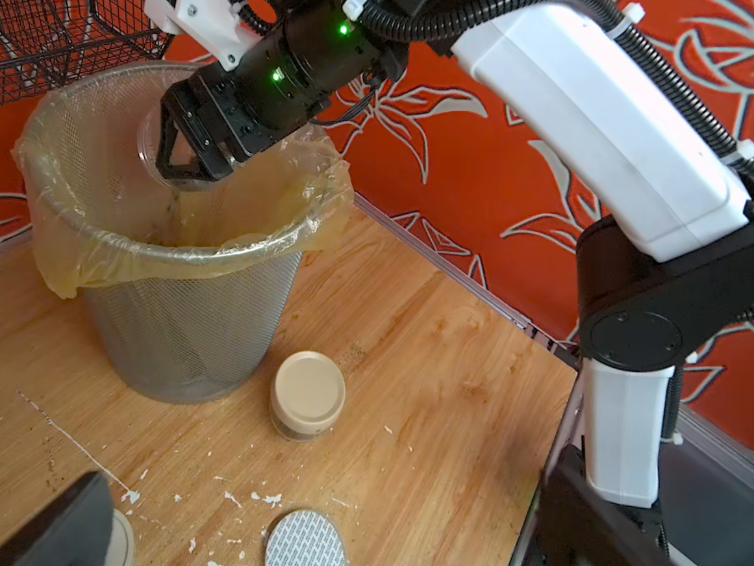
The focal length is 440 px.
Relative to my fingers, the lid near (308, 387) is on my left.
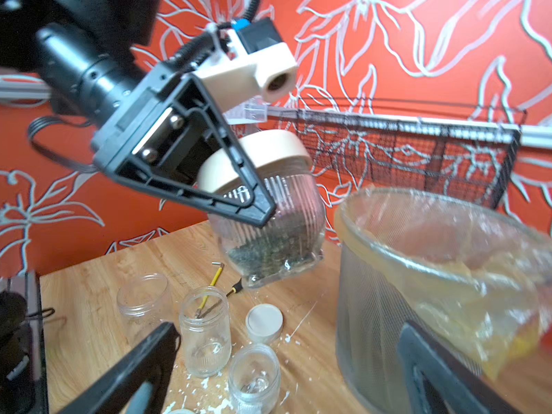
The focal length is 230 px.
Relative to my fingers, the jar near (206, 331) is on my left.
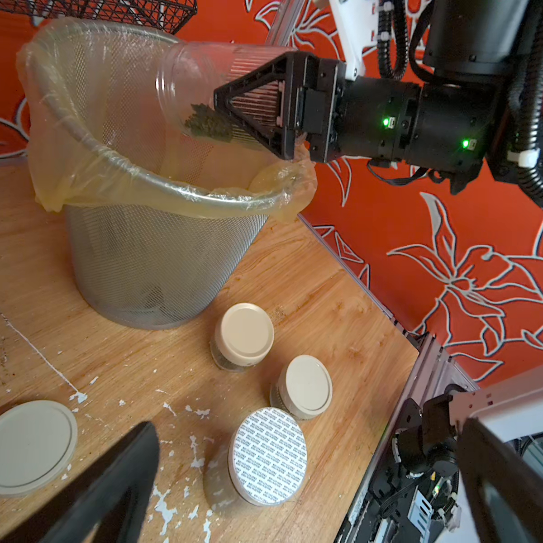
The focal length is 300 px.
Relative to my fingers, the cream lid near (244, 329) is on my left.
